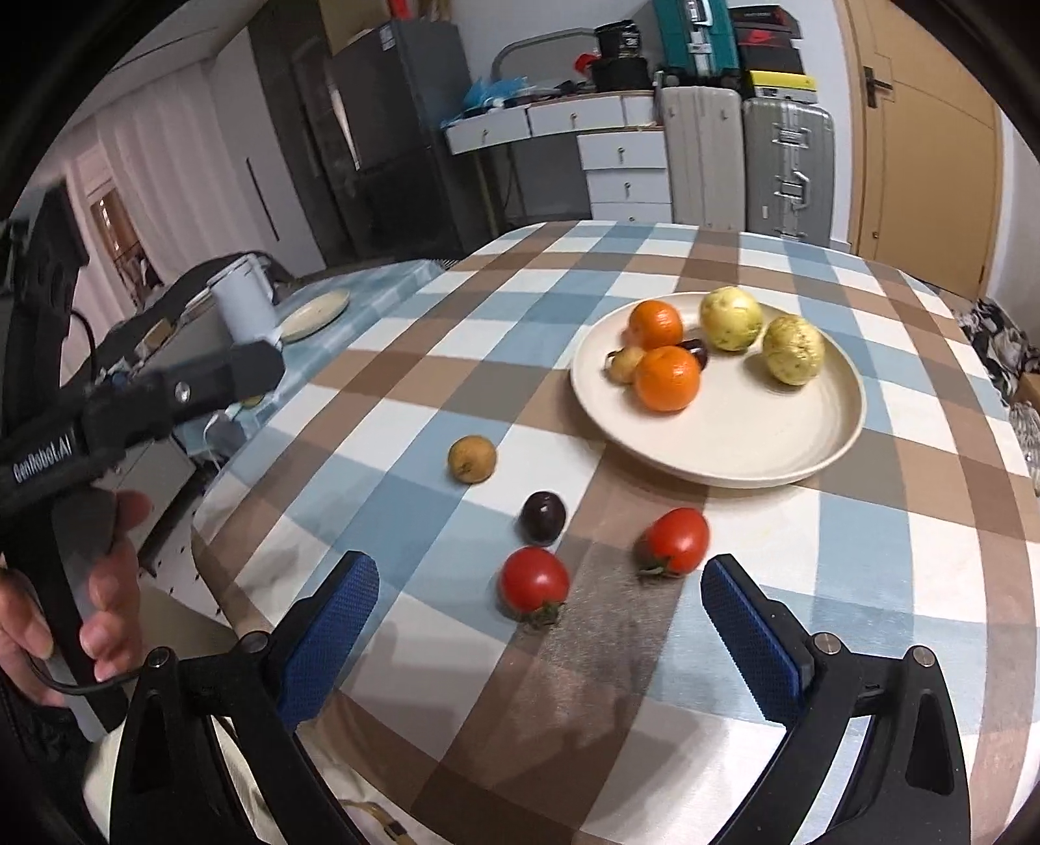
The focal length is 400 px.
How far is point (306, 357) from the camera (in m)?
0.649
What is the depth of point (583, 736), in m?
0.131
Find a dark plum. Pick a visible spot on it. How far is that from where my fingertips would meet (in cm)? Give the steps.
Where the fingertips would meet: pixel (542, 559), depth: about 12.9 cm
Dark plum: pixel (543, 517), depth: about 18.8 cm
Forward = object depth - fingertip depth = 18.8 - 12.9 = 5.9 cm
Right of the fingertips: about 0.1 cm
Down from the fingertips: about -0.4 cm
Distance = sqrt(forward^2 + right^2 + down^2) = sqrt(5.9^2 + 0.1^2 + (-0.4)^2) = 5.9 cm
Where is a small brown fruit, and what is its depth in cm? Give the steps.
Pixel: (472, 459)
Edges: (446, 459), (497, 459)
Span in the image = 497 - 446 = 51 px
Physical span: about 2.9 cm
Depth = focal length * physical span / span in the image = 400 * 2.9 / 51 = 22.7 cm
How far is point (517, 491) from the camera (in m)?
0.227
